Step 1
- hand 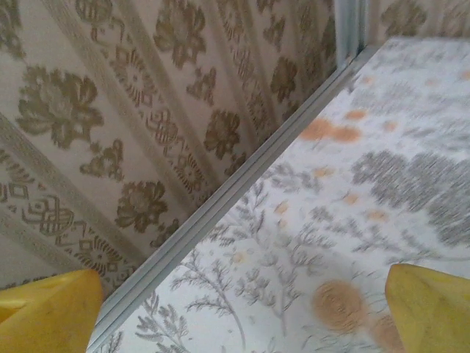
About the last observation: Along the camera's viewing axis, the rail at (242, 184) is 0.349 m out.
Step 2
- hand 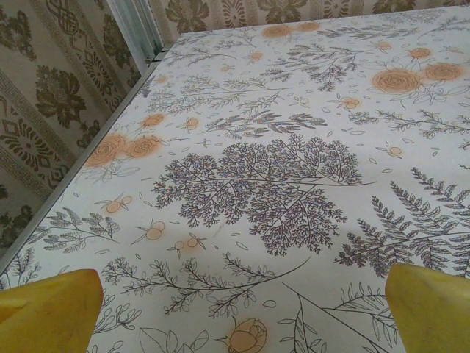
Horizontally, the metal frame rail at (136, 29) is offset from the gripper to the left.
